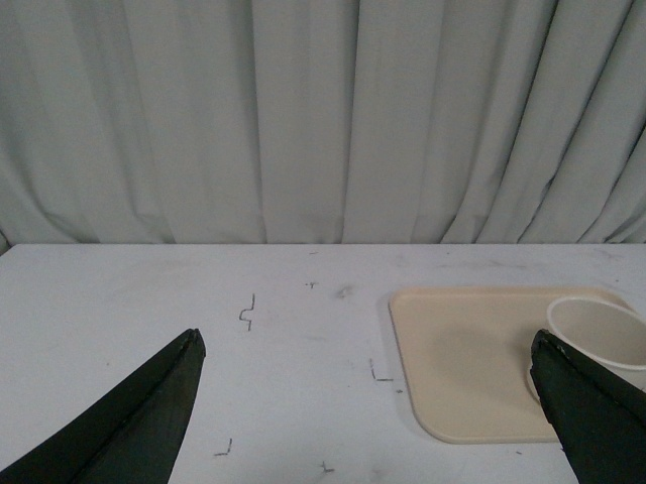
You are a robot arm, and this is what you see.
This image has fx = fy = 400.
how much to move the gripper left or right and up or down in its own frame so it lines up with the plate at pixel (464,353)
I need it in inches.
right 6 inches, down 10 inches
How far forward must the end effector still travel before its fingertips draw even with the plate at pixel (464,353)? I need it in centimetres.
25 centimetres
